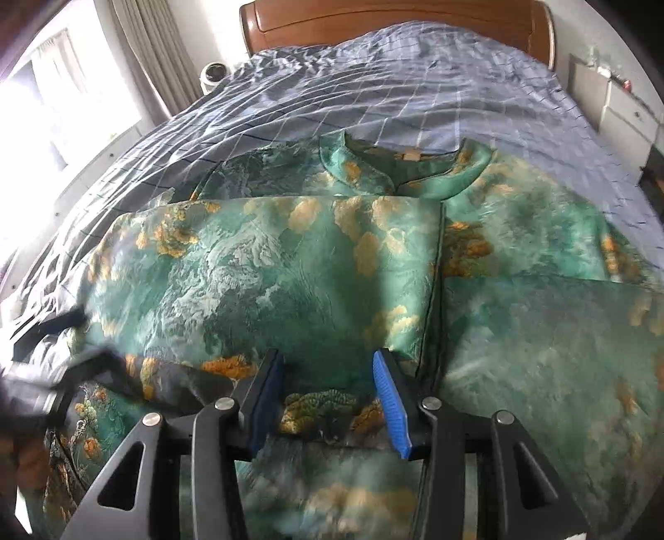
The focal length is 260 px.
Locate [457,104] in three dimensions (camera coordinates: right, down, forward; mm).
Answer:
(238, -335, 331)

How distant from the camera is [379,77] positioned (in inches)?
20.67

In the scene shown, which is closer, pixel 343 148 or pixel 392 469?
pixel 392 469

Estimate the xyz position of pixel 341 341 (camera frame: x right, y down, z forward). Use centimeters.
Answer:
(0.7, 2.6, 11.7)

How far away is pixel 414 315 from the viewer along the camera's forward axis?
114mm

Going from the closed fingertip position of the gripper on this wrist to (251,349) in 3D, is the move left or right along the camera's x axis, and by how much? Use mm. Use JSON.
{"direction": "left", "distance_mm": 39}

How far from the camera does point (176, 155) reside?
0.385 m

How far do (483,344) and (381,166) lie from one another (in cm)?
15.7

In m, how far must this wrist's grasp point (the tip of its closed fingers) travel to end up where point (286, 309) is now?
0.033

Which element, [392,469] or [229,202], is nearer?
[392,469]

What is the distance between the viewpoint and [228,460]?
5.2 cm

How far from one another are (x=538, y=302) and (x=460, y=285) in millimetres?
49

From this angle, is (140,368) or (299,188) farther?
(299,188)

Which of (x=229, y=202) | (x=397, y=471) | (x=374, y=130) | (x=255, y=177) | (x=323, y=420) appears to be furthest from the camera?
(x=374, y=130)

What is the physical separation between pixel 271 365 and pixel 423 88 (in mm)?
631

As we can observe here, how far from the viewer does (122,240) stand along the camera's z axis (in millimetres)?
184

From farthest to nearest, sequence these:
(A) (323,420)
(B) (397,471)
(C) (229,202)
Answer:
(C) (229,202)
(A) (323,420)
(B) (397,471)

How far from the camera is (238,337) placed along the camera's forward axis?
0.122m

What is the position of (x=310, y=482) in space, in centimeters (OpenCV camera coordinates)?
(-0.7, 8.7, 8.8)

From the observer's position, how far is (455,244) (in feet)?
0.457

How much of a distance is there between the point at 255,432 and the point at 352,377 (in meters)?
0.058

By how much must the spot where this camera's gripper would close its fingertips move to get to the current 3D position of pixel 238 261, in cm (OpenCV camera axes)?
(-5.3, -5.1, 1.3)

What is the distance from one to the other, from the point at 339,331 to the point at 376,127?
0.954 ft

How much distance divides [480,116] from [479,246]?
1.109 feet

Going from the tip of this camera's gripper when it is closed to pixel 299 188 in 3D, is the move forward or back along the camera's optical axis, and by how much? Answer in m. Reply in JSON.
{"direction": "forward", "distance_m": 0.063}

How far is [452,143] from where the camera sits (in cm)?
24.0

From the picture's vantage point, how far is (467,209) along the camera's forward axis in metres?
0.151
